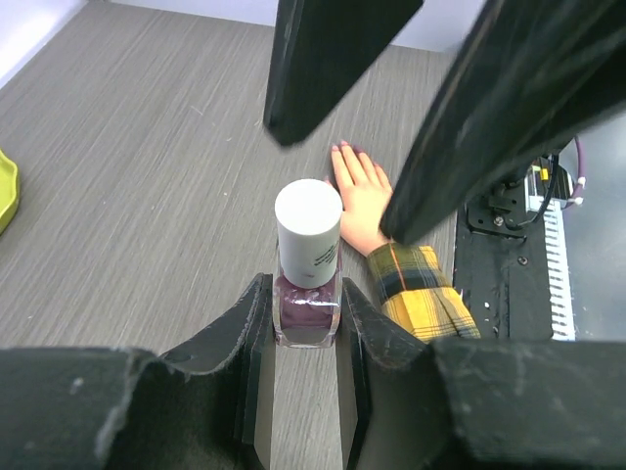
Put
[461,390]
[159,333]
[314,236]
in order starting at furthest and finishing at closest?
[159,333] → [314,236] → [461,390]

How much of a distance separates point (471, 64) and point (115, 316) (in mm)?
431

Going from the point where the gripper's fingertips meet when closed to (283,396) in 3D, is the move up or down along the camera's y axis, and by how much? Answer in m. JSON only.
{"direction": "down", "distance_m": 0.133}

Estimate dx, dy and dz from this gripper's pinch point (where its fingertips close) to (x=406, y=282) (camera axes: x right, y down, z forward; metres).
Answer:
(0.093, 0.026, 0.224)

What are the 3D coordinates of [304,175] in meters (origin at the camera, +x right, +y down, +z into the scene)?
(-0.012, -0.080, 0.503)

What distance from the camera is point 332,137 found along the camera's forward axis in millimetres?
540

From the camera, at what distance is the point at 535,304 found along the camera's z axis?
1.354 feet

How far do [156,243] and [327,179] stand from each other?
0.223m

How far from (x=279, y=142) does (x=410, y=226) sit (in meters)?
0.044

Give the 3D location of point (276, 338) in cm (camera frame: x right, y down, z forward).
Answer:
(-1.3, 3.4, 12.9)

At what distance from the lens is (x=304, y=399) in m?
0.364

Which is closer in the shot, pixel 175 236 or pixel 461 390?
pixel 461 390

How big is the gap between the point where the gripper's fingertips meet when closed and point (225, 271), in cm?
29.9

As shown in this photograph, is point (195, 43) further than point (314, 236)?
Yes

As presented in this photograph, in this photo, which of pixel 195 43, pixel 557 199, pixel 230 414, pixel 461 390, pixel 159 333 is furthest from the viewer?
pixel 195 43

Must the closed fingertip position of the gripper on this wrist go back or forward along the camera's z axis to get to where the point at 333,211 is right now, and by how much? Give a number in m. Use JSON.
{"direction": "back", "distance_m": 0.064}

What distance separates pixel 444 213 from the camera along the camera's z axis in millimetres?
75

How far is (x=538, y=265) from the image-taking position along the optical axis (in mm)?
437

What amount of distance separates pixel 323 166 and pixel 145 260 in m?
0.249

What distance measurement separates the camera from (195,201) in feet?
1.576

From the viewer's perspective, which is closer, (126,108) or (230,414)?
(230,414)

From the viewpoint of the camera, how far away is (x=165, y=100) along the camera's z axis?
0.576m

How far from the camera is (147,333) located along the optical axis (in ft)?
1.294

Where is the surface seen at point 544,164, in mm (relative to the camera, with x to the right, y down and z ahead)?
(317, -99, 524)

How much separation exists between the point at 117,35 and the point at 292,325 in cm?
74.6

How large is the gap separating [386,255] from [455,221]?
0.130 metres

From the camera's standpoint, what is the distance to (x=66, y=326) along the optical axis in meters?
0.397
